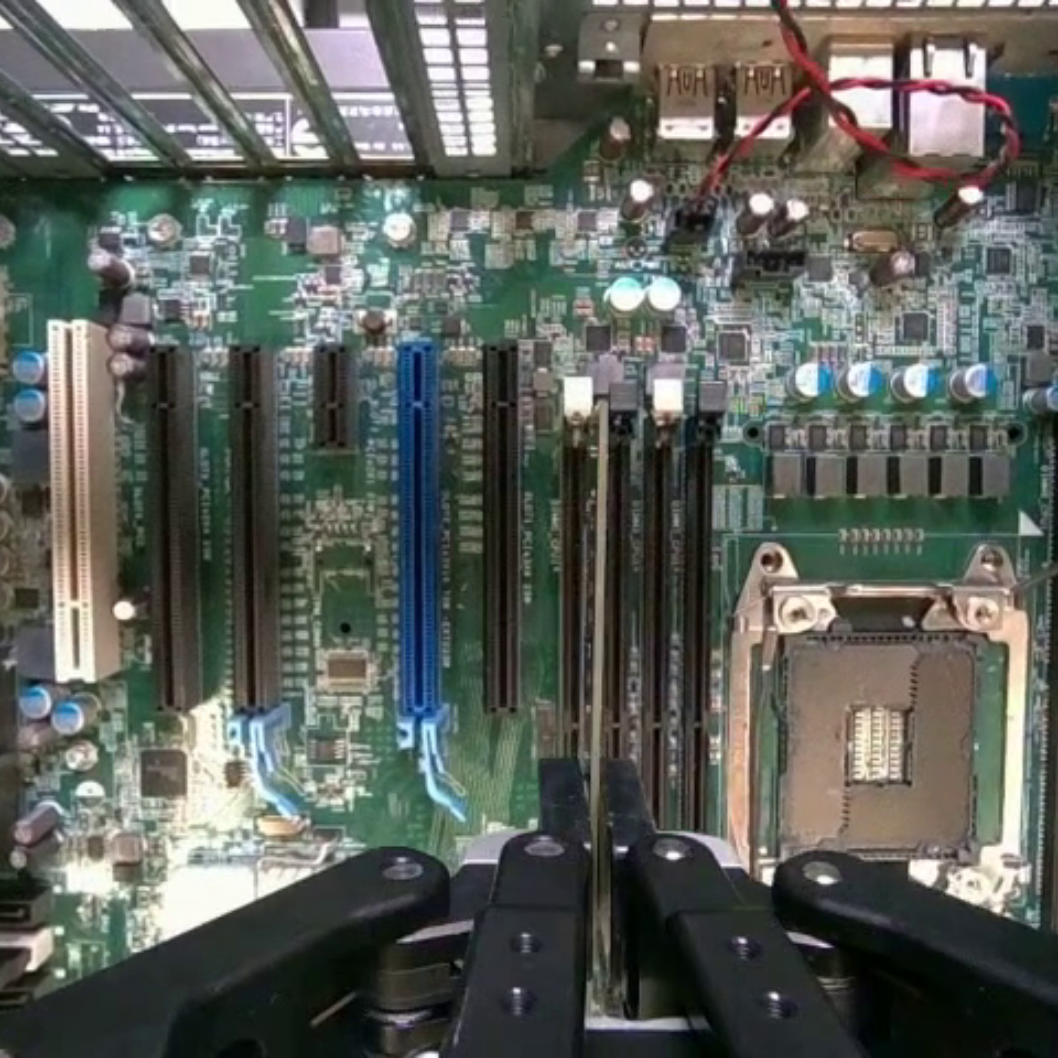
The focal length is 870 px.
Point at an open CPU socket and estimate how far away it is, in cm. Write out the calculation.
Location: (887, 728)
Opposite edges: (730, 719), (1023, 724)
Size in pixels = √((1023 - 730)² + (724 - 719)²) = 293 px
True size ≈ 7.5 cm
Depth = focal length · true size / size in pixels = 870 · 7.5 / 293 = 22.3 cm
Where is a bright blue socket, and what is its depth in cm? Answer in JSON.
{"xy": [415, 543], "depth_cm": 20.8}
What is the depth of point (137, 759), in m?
0.22
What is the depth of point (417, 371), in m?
0.21
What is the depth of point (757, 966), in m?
0.08
